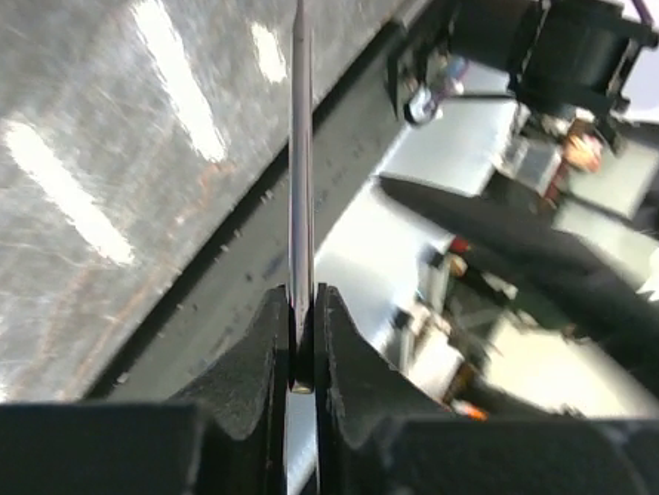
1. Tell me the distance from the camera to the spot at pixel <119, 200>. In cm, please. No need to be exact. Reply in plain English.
Estimated at 24 cm.
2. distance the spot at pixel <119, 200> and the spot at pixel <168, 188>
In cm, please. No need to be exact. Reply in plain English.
About 3 cm.
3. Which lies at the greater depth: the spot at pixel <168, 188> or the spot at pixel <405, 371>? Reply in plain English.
The spot at pixel <405, 371> is further.
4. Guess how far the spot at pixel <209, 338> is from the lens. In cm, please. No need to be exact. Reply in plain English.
The camera is 37 cm from the spot at pixel <209, 338>.
